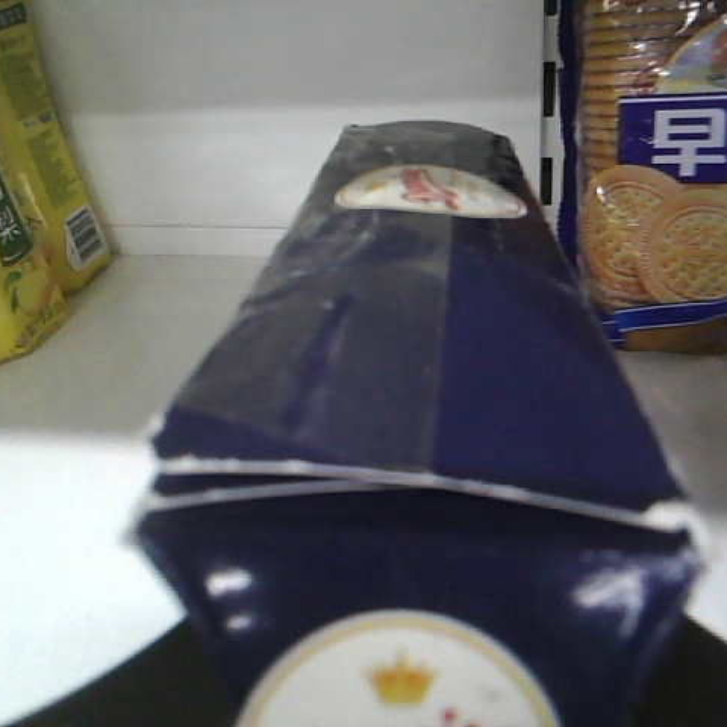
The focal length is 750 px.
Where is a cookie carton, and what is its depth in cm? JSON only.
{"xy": [418, 515], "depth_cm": 6.3}
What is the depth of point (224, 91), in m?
0.422
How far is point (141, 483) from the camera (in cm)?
30.5
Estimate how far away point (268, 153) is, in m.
0.434
